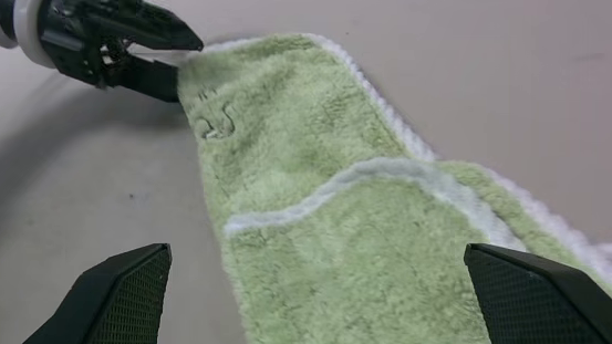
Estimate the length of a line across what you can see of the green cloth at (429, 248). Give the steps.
Physical span ~ 13.5 cm
Edges: (238, 302), (536, 219)
Span in the image = sqrt((536 - 238)**2 + (302 - 219)**2) = 309 px
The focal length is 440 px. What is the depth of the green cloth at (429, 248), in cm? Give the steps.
Distance = focal length * physical span / span in the image = 440 * 13.5 / 309 = 19.2 cm
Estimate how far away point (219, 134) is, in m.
0.28
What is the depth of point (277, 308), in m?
0.19
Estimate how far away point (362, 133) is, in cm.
25.2
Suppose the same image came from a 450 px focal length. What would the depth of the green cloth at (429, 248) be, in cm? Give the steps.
Distance = focal length * physical span / span in the image = 450 * 13.5 / 309 = 19.7 cm
